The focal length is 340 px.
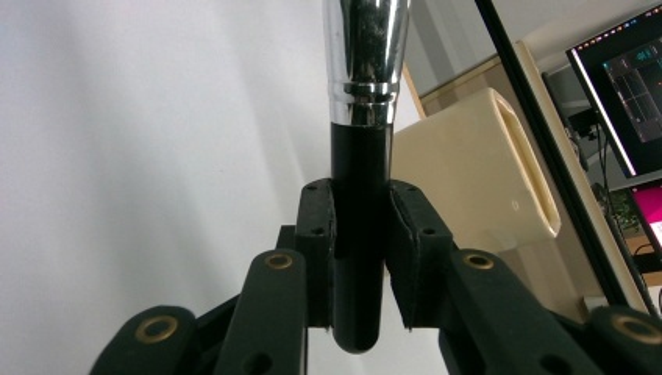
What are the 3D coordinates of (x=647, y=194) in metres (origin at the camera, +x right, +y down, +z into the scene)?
(1.231, 0.024, 1.303)

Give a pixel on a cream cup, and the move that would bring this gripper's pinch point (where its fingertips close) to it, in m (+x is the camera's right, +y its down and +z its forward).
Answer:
[475, 174], offset (0.063, -0.015, 0.055)

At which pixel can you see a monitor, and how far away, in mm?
(625, 86), 1323 mm

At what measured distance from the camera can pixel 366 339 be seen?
10.1 centimetres

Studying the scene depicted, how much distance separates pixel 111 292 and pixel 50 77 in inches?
3.21

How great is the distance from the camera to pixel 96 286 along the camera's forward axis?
0.112 m

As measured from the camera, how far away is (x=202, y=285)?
0.139 m

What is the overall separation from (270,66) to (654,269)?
68.83 inches

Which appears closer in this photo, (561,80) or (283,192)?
(283,192)

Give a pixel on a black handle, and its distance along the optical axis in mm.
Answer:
[359, 174], 86 mm

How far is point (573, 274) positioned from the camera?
1145 mm

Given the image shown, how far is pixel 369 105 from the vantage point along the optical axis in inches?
3.19

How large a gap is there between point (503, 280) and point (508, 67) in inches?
43.27

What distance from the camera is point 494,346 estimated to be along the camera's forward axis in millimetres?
48

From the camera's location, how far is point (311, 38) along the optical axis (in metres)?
0.282

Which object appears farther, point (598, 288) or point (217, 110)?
point (598, 288)

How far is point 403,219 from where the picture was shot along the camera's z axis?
0.081 meters

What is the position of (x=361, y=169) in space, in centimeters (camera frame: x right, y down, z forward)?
(0.8, -0.5, 8.6)

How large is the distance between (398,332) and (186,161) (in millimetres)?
177

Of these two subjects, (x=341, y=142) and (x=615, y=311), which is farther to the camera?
(x=341, y=142)
